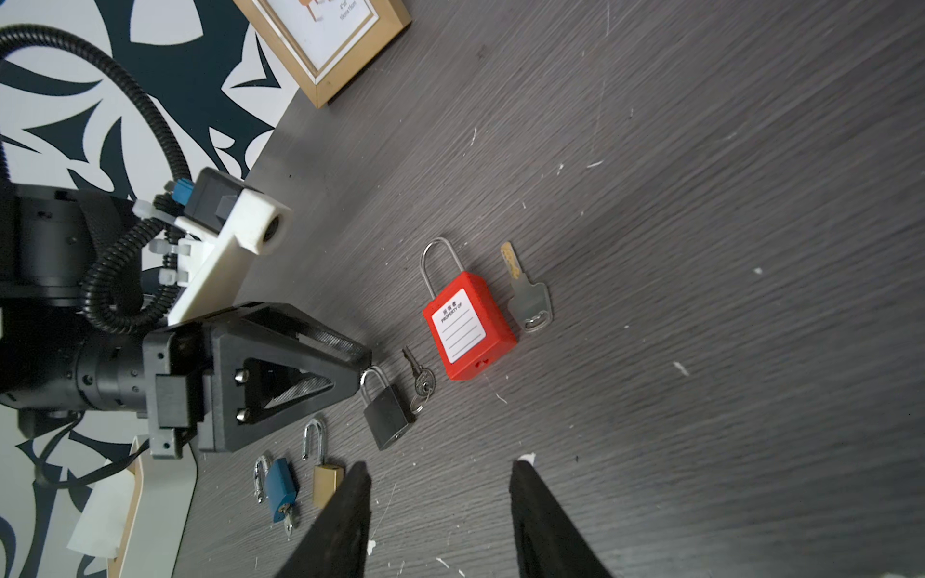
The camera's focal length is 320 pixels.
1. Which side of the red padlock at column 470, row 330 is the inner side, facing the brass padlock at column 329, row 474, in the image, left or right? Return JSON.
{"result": "left"}
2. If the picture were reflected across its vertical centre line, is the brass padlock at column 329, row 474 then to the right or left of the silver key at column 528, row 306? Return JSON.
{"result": "right"}
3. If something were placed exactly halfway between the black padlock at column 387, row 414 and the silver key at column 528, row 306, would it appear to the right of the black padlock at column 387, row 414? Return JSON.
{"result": "yes"}
